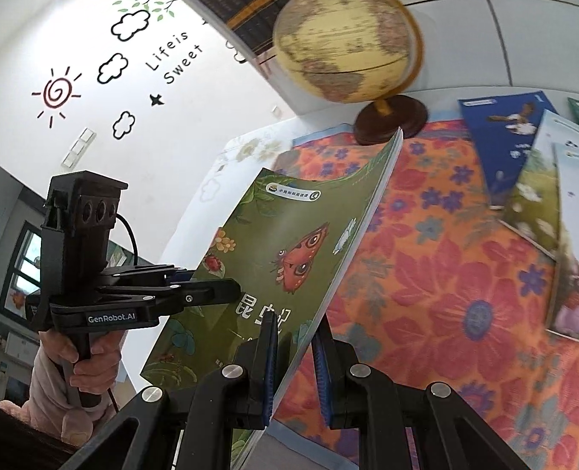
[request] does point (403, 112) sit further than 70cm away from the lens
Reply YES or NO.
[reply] NO.
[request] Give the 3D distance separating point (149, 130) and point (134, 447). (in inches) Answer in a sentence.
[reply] The straight-line distance between point (149, 130) and point (134, 447) is 66.3in.
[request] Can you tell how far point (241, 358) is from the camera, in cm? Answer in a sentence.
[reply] Point (241, 358) sits 8.7cm from the camera.
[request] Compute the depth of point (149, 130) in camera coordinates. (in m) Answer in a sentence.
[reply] Point (149, 130) sits 1.345m from the camera.
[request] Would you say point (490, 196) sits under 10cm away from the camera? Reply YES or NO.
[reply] NO.
